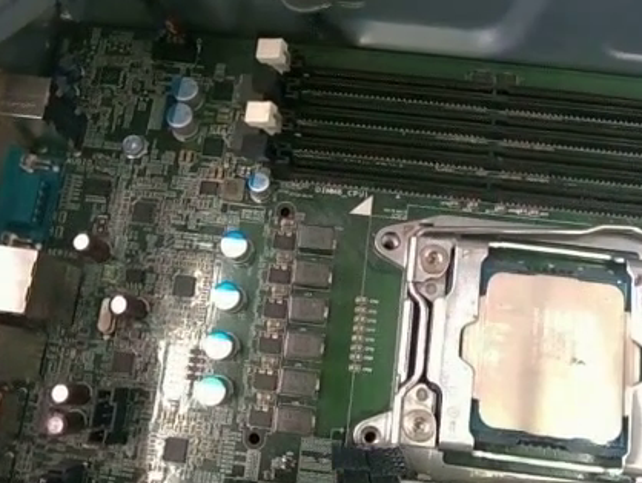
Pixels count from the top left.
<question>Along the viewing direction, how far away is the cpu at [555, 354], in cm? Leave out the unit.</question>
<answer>16.8</answer>
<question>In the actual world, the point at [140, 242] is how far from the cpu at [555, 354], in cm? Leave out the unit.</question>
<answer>12.6</answer>
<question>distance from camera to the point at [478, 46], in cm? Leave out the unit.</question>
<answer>19.5</answer>
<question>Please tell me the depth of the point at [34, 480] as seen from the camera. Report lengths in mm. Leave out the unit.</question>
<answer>171</answer>
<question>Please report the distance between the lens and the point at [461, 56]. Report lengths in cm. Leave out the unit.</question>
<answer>20.0</answer>
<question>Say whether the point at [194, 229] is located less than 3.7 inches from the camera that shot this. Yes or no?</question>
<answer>No</answer>
